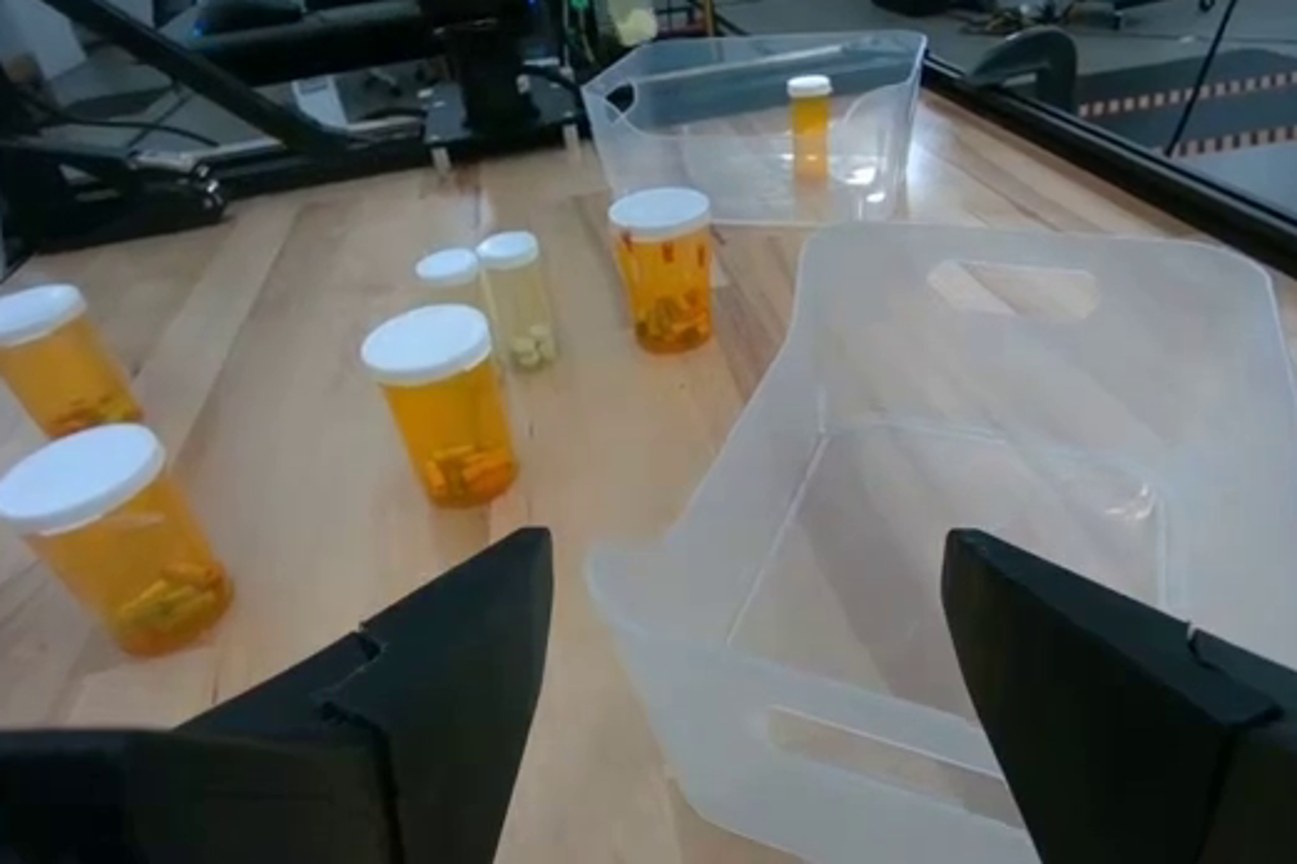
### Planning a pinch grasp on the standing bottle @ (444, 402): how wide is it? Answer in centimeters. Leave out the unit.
3.9

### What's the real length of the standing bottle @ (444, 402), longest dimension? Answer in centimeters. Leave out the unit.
7.5

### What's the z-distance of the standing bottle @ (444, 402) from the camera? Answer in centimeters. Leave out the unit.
28.0

